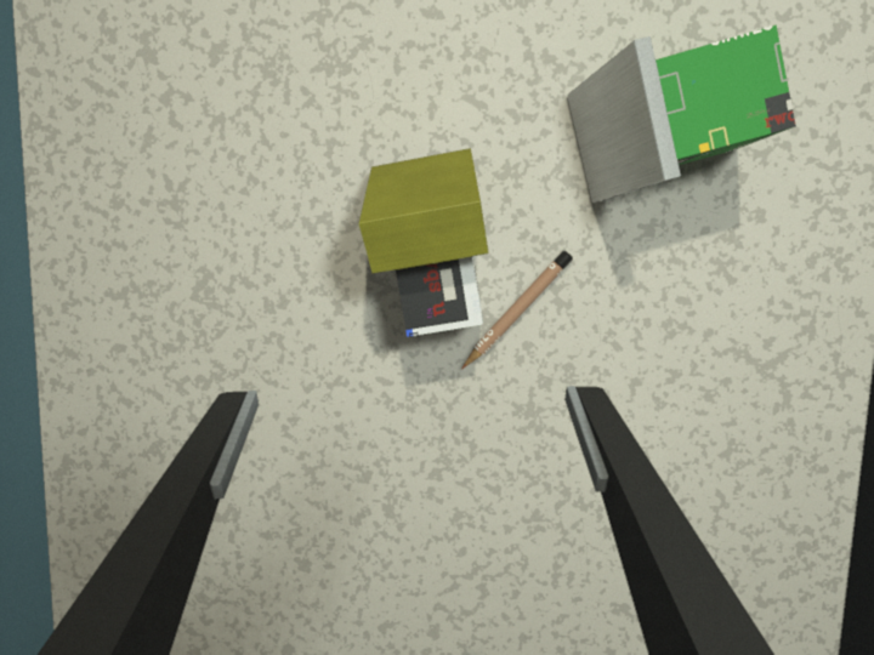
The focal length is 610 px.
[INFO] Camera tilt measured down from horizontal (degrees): 81
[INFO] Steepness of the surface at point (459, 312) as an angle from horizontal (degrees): 0
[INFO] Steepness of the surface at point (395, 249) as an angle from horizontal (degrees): 27
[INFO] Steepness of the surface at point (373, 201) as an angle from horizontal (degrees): 63
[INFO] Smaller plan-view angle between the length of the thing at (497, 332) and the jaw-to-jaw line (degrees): 48
